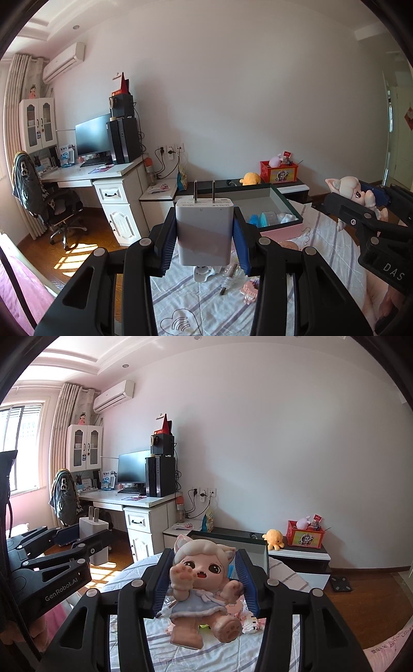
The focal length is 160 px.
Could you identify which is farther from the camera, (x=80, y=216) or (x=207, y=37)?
(x=80, y=216)

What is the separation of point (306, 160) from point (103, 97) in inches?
90.17

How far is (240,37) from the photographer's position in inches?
44.37

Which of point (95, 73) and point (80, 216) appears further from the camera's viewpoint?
point (80, 216)

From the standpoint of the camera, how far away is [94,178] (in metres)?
1.002

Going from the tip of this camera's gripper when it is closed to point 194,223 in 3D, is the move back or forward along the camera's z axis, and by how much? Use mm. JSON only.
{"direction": "back", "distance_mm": 28}

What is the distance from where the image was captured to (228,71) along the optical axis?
124.6 cm

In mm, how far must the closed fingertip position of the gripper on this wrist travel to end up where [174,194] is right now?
1165

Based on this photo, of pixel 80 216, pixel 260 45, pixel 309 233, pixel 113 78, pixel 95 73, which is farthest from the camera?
pixel 80 216

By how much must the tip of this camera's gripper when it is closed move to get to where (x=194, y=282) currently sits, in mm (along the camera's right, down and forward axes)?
(-17, 184, 124)

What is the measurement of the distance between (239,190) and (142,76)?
1416 millimetres

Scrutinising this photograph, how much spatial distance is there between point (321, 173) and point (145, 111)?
2.036 m

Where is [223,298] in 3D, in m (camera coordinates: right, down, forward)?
(0.035, 0.227, 0.214)

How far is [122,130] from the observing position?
1.098m

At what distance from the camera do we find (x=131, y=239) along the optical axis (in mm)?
1179

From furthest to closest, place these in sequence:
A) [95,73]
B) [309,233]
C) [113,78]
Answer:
[95,73] > [113,78] > [309,233]

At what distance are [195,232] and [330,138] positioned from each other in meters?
1.983

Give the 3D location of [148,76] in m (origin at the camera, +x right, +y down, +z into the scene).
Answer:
(-0.526, -0.892, 1.271)

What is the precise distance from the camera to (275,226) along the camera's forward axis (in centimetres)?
31.7

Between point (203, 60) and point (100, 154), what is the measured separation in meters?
1.397

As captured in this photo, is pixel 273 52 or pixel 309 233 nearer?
pixel 309 233

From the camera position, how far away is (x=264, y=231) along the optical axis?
31.9 cm

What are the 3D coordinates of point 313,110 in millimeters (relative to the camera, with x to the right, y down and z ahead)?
(1165, -631, 1302)

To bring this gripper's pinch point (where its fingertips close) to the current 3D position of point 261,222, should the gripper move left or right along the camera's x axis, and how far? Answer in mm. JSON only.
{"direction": "right", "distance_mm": 147}

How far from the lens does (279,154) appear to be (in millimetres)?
1400

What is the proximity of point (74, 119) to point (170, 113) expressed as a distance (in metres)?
1.266

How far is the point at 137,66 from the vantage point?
48.61 inches
